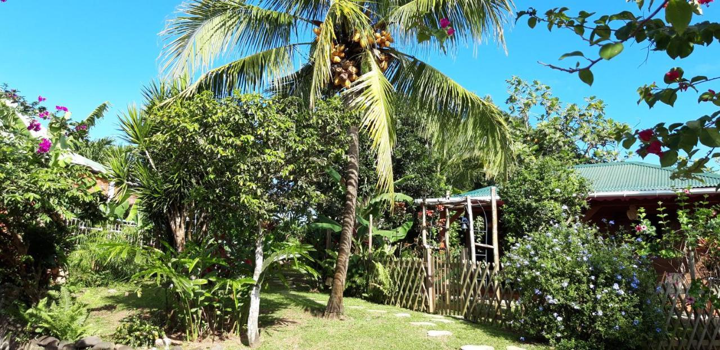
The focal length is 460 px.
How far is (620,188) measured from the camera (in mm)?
10641

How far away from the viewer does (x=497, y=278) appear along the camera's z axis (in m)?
7.42

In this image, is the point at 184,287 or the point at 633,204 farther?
the point at 633,204

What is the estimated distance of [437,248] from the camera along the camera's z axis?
11000mm

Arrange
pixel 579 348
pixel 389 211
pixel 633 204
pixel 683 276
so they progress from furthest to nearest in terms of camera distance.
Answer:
pixel 389 211 → pixel 633 204 → pixel 683 276 → pixel 579 348

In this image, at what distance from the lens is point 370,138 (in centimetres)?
751

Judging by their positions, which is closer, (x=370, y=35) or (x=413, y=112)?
(x=370, y=35)

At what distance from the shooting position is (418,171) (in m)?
13.1

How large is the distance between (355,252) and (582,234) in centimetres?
568

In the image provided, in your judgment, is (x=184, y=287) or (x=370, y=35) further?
(x=370, y=35)

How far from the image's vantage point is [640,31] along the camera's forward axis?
2.04 m

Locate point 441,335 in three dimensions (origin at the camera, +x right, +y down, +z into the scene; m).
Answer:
(1.23, 2.40, 6.85)

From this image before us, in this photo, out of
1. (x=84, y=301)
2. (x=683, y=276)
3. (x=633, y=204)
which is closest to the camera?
(x=683, y=276)

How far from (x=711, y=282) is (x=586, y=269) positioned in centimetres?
210

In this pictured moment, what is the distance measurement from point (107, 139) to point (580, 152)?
1997 cm

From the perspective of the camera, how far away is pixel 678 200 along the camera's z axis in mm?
8273

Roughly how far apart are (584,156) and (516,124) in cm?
377

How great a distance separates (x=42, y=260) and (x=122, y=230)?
5.13 meters

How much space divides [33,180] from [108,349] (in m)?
2.38

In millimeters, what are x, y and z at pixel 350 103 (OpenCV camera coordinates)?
(-149, -1151, 7328)

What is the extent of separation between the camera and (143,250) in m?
6.24

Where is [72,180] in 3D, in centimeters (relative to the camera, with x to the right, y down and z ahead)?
(-399, 7, 633)

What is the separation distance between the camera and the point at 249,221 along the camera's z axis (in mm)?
6816
